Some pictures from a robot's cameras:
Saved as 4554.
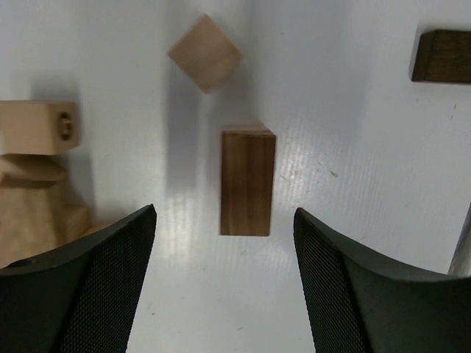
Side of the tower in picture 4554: left.
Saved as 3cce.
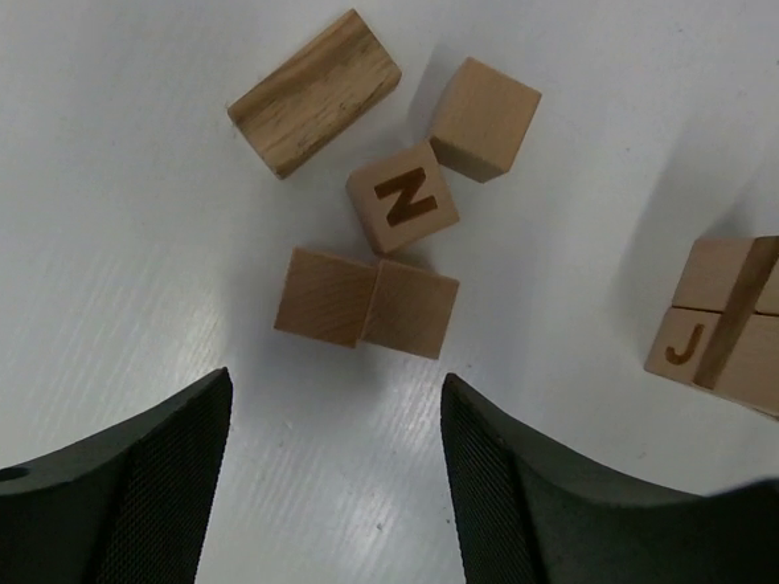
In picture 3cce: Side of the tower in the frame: right.
